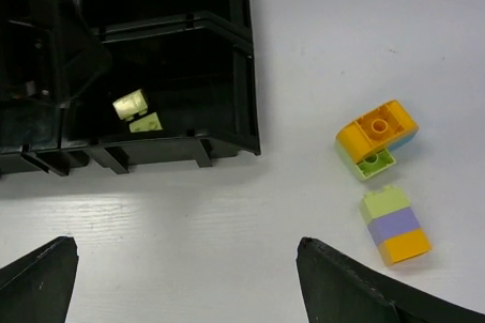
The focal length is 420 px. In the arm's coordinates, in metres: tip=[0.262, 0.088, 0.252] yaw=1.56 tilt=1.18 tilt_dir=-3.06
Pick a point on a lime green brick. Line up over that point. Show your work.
Lime green brick: at (387, 200)
Where the gripper would land: (252, 293)
Offset right in the picture ≈ 0.118 m
Offset up in the picture ≈ 0.070 m
Picture right, in the arm's axes = (cos(yaw), sin(yaw)) = (cos(1.56), sin(1.56)) = (0.011, 1.000)
Picture up, in the arm's axes = (-sin(yaw), cos(yaw)) = (-1.000, 0.011)
Move = offset right × picture right + offset up × picture up = 0.118 × (0.011, 1.000) + 0.070 × (-1.000, 0.011) = (-0.069, 0.119) m
Goal = tip + move = (0.262, 0.088) + (-0.069, 0.119) = (0.193, 0.207) m
Distance to move = √((-0.069)² + 0.119²) = 0.138 m
Lined up already (within 0.02 m)? 0.138 ≥ 0.02, so no
